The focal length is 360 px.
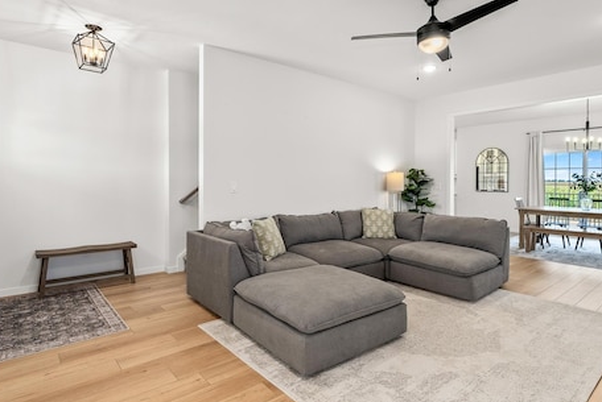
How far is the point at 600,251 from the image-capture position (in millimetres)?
6231

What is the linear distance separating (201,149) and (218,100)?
606mm

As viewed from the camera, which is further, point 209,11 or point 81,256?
point 81,256

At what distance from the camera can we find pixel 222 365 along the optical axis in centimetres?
252

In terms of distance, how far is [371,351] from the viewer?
2648mm

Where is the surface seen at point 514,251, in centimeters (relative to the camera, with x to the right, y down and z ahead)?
(396, 92, 642)

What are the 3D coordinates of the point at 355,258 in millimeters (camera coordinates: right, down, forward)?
(629, 650, 4005)

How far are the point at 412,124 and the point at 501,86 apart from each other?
1.63 metres

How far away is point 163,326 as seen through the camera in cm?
322

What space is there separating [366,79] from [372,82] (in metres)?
0.18

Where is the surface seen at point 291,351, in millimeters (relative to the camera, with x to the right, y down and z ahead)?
(-57, 996, 2394)

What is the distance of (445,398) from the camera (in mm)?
2054

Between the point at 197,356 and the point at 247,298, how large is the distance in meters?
0.53

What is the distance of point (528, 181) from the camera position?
8.34 meters

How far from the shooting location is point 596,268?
5007 millimetres

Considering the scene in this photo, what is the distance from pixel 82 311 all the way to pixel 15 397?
4.71 ft

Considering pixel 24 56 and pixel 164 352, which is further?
pixel 24 56

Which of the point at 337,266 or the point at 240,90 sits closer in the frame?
the point at 337,266

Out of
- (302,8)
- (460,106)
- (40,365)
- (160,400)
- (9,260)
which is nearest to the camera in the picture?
(160,400)

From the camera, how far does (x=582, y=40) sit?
3634 mm

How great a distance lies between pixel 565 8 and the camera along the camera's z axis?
2.97 metres

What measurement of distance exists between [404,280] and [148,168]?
145 inches

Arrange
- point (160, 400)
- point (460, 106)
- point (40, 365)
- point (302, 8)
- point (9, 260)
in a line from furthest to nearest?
point (460, 106), point (9, 260), point (302, 8), point (40, 365), point (160, 400)
